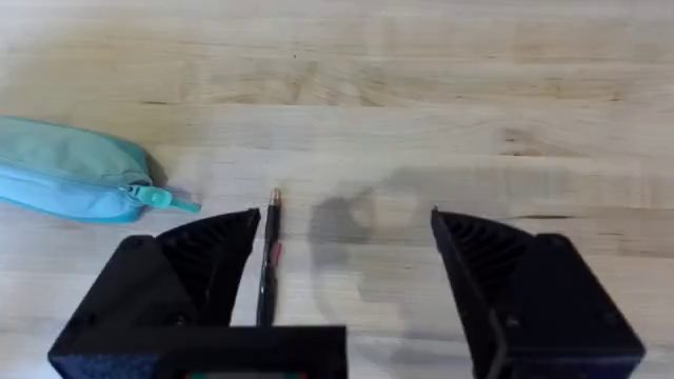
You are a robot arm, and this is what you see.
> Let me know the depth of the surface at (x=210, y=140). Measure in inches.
15.7 in
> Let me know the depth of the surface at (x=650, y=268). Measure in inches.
14.1 in
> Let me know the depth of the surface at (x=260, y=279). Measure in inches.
15.2 in
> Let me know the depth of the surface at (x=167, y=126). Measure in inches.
15.9 in
